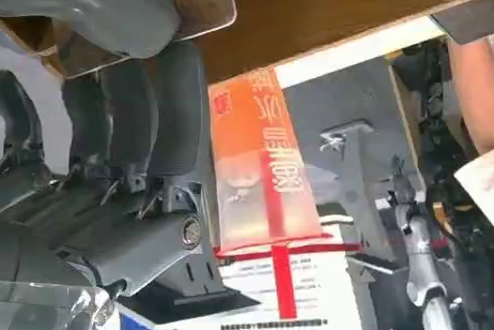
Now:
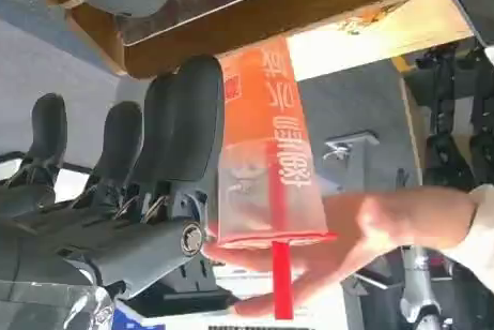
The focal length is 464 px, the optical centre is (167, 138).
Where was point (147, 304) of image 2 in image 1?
[157, 311]
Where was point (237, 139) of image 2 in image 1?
[231, 152]
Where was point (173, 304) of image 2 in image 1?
[184, 309]
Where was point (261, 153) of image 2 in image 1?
[254, 163]
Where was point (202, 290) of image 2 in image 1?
[211, 292]
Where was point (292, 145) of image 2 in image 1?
[283, 154]
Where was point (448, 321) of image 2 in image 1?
[457, 301]
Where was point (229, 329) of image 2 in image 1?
[241, 327]
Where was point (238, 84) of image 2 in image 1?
[229, 99]
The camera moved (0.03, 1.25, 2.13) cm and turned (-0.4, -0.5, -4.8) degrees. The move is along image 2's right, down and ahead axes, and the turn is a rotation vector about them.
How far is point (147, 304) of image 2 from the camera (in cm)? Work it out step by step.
Same point in image 1: (157, 311)
Lens distortion: small
Corrected for the turn = (157, 311) rotated by (0.4, 0.5, 4.8) degrees = (147, 306)
Parallax in y = 306 - 304 = 2 px, too small to triangulate
Estimated depth ≈ 110.3 cm
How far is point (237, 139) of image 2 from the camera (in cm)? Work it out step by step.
Same point in image 1: (231, 152)
Lens distortion: small
Corrected for the turn = (231, 152) rotated by (0.4, 0.5, 4.8) degrees = (234, 154)
Parallax in y = 154 - 139 = 15 px
Pixels from centre = 154 - 138 = 16 px
Depth = (focal length * move down - pixels from centre * move ahead) / parallax = (464 * 1.25 - 16 * 2.13) / 15 = (580 - 34.08) / 15 = 545.92 / 15 = 36.4 cm
